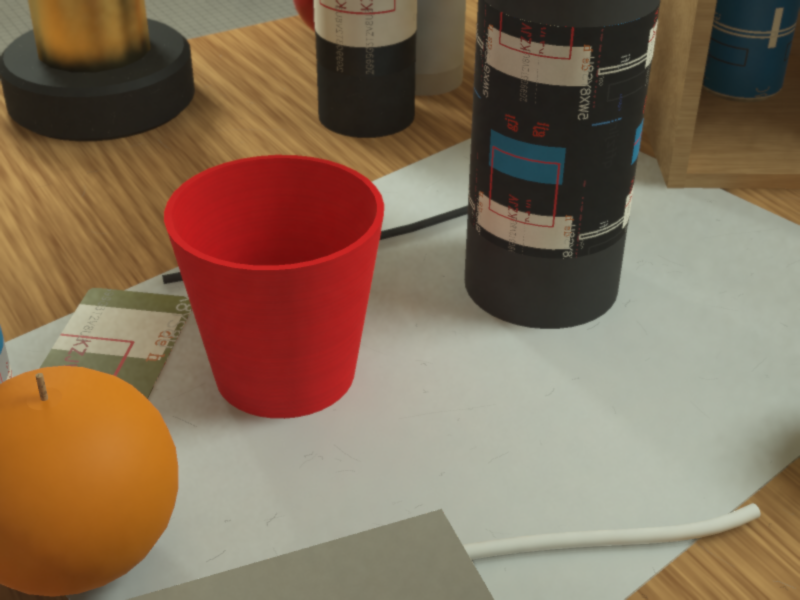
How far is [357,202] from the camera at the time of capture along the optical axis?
49.9 centimetres

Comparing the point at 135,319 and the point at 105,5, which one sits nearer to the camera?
the point at 135,319

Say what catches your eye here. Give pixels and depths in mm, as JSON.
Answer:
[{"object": "card", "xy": [122, 335], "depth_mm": 544}]

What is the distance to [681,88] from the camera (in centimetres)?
62.7

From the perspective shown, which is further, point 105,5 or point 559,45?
point 105,5

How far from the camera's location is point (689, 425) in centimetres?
49.9

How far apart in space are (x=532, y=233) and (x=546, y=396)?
7.3 cm

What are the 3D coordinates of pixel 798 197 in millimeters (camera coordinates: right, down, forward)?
(222, -57, 655)

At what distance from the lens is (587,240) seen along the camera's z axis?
1.726 ft

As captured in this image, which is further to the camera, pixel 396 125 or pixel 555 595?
pixel 396 125

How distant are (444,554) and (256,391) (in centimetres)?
13.8

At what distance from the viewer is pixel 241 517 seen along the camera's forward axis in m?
0.45

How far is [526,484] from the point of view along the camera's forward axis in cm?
46.9

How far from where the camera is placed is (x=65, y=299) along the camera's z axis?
571mm

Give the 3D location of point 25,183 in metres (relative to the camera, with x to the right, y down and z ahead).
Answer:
(-0.210, -0.065, 0.660)

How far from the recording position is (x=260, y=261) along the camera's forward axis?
0.53m

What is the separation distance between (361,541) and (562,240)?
19.3 centimetres

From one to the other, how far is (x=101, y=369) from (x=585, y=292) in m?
0.22
